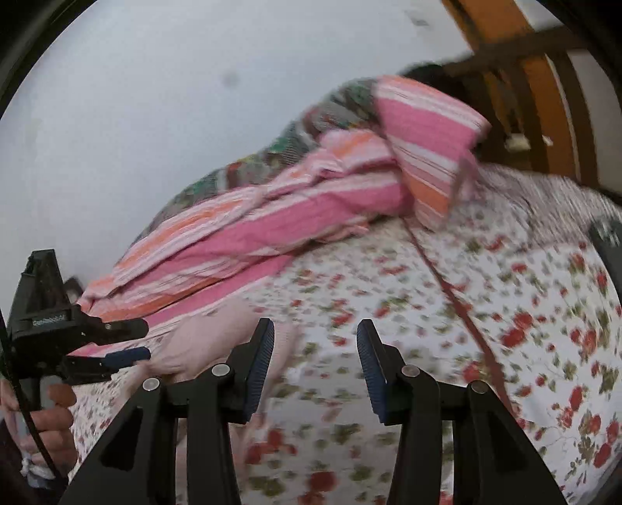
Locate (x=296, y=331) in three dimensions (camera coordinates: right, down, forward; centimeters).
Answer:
(-2.3, 8.0, 28.4)

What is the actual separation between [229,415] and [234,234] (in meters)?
0.464

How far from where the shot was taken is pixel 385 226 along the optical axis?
19.18 inches

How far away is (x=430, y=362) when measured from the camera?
0.519ft

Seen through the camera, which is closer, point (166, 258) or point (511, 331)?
point (511, 331)

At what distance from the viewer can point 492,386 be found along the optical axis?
11.5 centimetres

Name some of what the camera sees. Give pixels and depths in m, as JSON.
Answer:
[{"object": "striped pillow", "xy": [428, 144], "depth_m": 0.299}, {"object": "pink garment", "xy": [210, 342], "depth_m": 0.255}, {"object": "sheet", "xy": [505, 311], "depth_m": 0.158}]

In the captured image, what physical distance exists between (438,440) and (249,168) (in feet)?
2.239

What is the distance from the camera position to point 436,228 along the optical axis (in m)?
0.362

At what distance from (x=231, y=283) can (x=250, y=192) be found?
8.93 inches

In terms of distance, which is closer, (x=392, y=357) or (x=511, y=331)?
(x=392, y=357)

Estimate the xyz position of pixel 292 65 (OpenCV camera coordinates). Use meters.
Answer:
(-0.075, -0.658, 0.583)

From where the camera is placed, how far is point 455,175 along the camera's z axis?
0.282 metres

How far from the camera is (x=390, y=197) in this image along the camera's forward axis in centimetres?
46.1

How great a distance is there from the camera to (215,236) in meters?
0.498

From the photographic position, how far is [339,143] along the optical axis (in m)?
0.471

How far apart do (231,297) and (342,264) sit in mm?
243
